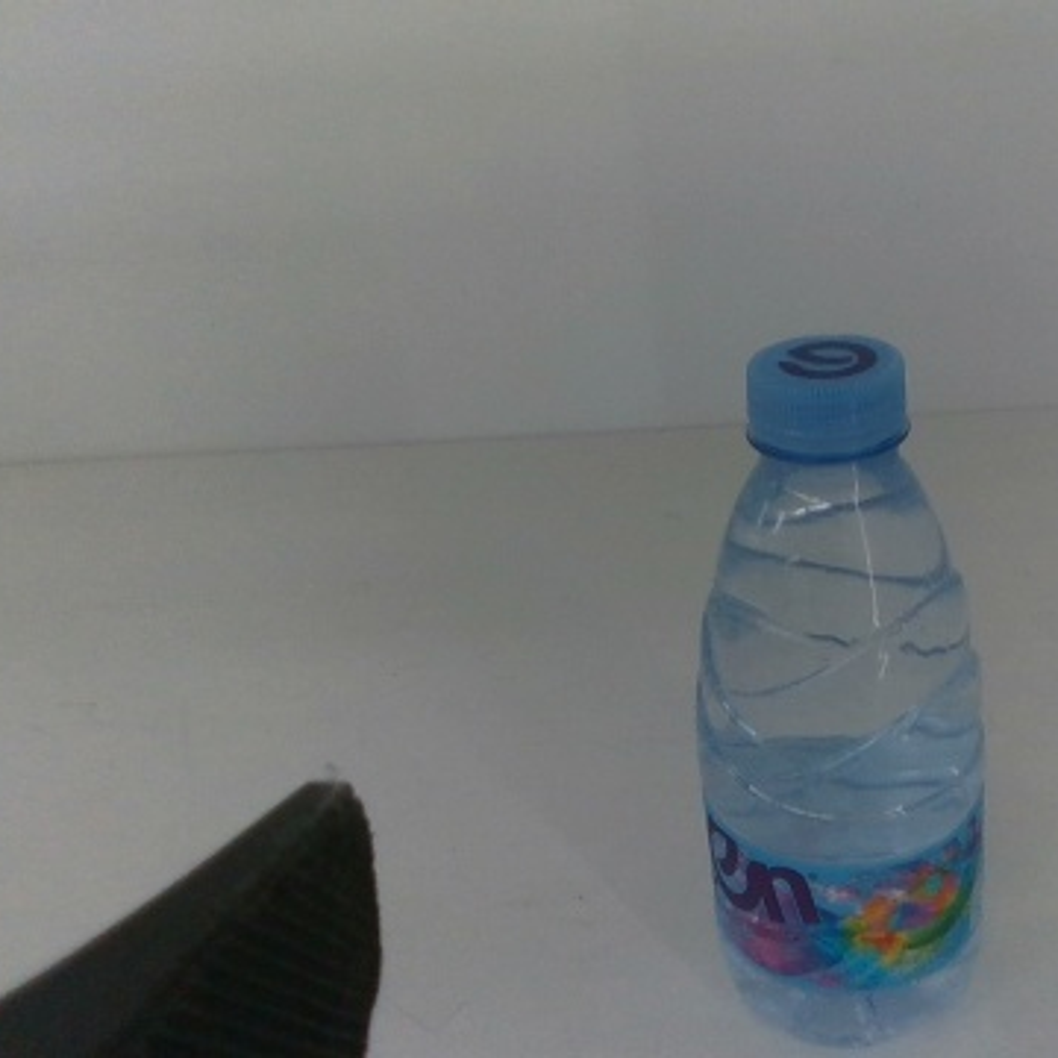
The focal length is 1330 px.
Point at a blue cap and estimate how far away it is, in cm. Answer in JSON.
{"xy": [830, 377], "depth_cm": 24.8}
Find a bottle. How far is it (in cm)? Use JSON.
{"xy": [841, 677], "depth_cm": 26.7}
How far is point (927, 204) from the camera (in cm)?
59.7
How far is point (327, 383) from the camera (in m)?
0.652
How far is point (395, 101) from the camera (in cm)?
58.3
